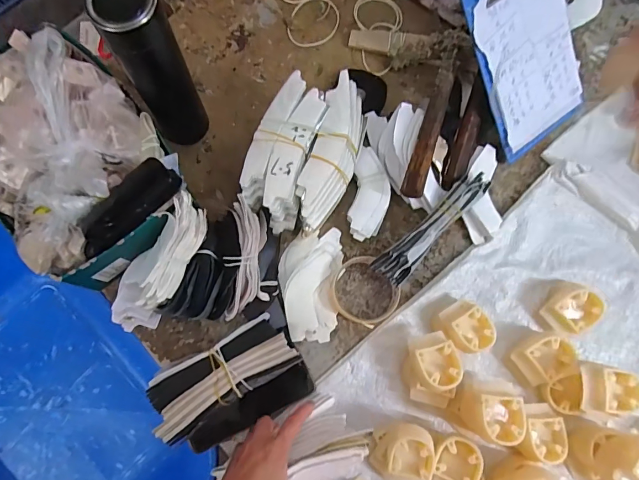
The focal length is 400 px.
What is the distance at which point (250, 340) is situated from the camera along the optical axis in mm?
463

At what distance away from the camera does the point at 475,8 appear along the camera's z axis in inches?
18.53

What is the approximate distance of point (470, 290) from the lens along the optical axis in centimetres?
53.0

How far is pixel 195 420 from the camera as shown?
0.42m

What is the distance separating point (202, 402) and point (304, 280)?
0.613ft

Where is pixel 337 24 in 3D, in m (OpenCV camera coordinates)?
(0.024, -0.321, 0.605)

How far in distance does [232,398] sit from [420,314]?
254mm

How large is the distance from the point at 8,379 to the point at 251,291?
57.7 centimetres

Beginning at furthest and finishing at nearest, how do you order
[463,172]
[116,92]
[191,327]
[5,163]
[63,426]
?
1. [63,426]
2. [463,172]
3. [191,327]
4. [116,92]
5. [5,163]

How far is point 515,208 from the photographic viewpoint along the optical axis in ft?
1.82

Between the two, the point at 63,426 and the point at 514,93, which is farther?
the point at 63,426

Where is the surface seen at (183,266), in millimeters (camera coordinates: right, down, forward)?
(-157, 30, 440)

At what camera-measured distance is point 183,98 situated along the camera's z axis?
478 millimetres

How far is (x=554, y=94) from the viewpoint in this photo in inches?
22.01

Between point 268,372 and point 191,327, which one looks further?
point 191,327

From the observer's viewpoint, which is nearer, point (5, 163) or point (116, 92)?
point (5, 163)

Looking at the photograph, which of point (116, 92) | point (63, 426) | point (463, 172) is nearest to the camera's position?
point (116, 92)

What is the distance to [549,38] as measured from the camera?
1.738ft

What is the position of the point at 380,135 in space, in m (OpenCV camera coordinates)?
(0.081, -0.143, 0.558)

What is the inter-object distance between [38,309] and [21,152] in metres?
0.46

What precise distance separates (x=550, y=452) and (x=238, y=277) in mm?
409

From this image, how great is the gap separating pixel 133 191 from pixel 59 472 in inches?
23.32

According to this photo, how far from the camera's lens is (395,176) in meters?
0.55
